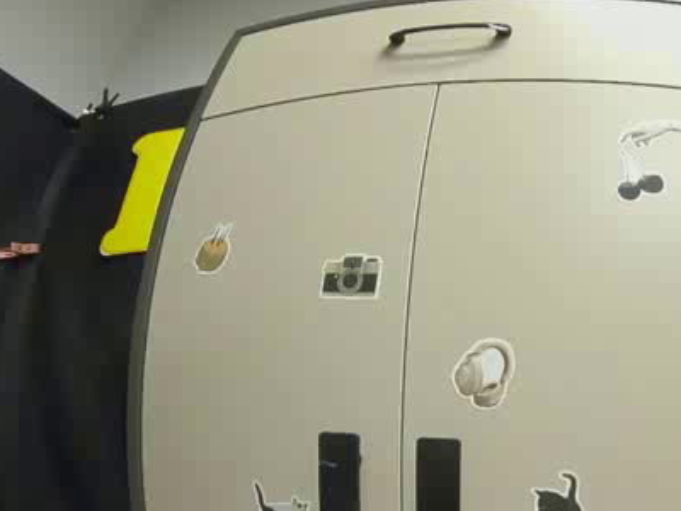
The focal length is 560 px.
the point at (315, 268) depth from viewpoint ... 18 in
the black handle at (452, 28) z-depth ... 20 in
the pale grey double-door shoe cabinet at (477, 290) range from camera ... 15 in
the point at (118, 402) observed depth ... 36 in
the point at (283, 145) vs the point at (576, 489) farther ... the point at (283, 145)
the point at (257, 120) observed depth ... 21 in
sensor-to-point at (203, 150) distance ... 21 in
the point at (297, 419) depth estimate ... 16 in
